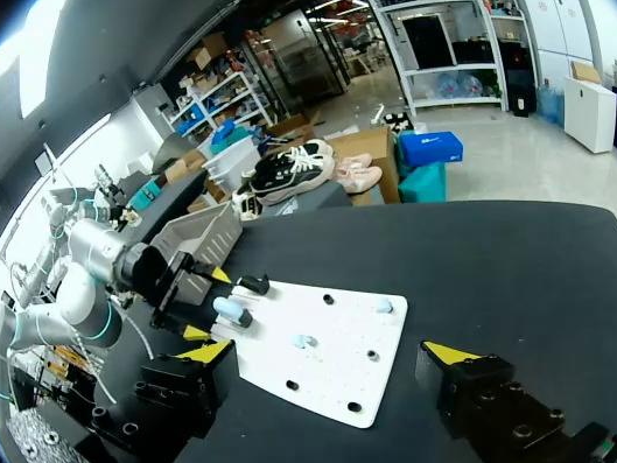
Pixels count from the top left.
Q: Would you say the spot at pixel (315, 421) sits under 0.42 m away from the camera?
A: yep
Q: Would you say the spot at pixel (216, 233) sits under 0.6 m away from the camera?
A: yep
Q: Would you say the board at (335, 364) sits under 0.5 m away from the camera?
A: yep
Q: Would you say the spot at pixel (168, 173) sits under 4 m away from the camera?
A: yep
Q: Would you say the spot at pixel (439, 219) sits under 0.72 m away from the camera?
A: yep
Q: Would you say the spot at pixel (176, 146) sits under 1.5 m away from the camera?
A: nope
